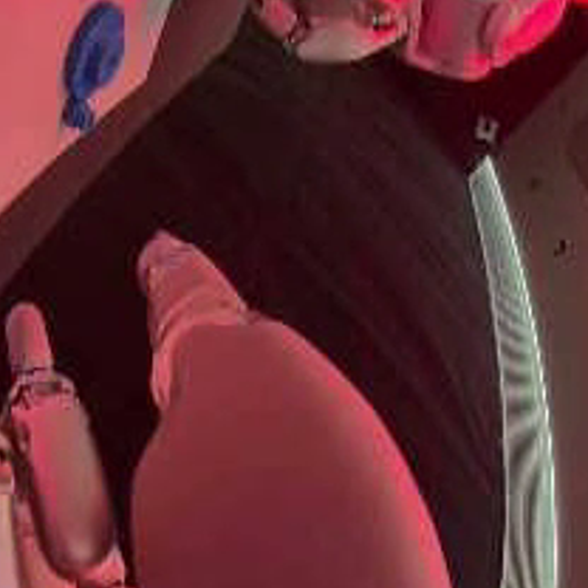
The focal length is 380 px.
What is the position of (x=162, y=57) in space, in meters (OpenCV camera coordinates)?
(-0.137, -0.231, 0.416)

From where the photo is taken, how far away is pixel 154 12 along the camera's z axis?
1.029 feet

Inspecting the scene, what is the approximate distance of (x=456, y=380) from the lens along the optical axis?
1.629 metres

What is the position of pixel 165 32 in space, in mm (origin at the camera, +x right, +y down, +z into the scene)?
(-118, -232, 373)

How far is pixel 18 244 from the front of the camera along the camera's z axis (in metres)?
0.283

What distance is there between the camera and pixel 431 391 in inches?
58.30

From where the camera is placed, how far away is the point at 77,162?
328mm

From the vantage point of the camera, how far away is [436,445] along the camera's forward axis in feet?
4.652

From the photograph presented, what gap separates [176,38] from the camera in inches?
16.57

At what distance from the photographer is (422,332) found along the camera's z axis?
1.549 m

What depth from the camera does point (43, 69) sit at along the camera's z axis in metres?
0.187
